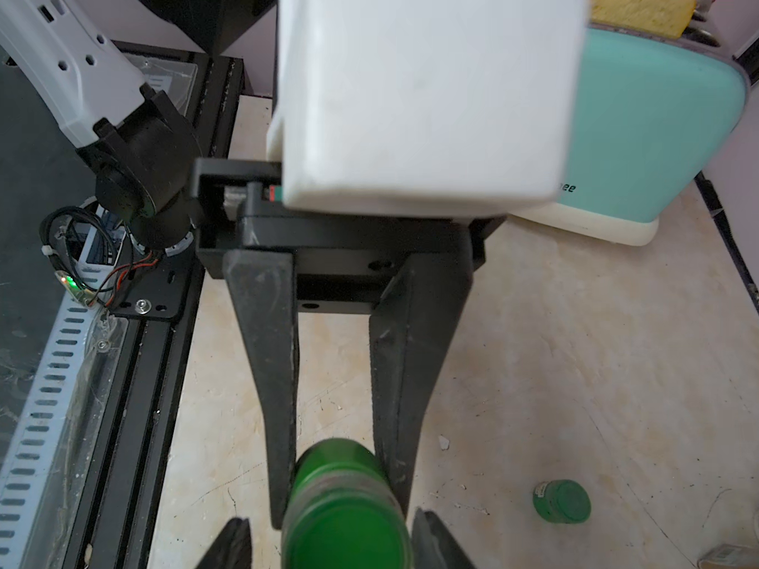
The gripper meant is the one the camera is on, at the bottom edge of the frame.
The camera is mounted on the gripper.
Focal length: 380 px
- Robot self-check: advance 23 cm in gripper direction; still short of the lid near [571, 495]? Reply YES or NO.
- NO.
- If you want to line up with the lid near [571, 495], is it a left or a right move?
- Right.
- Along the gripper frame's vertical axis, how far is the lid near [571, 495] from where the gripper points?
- Down 18.6 cm.
